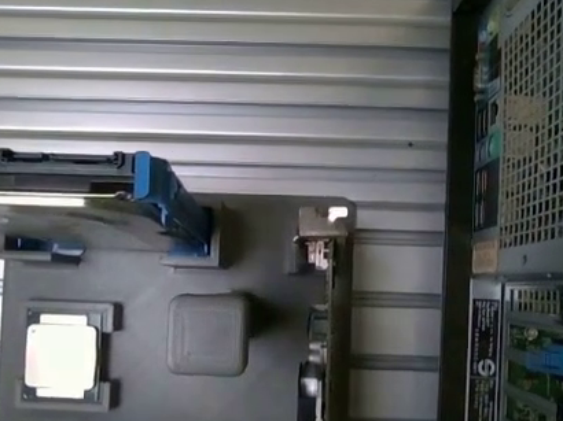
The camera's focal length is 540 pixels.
The square silver processor chip at [59, 349]: how wide?
A. 0.010 m
B. 0.027 m
C. 0.043 m
D. 0.017 m
=> C.
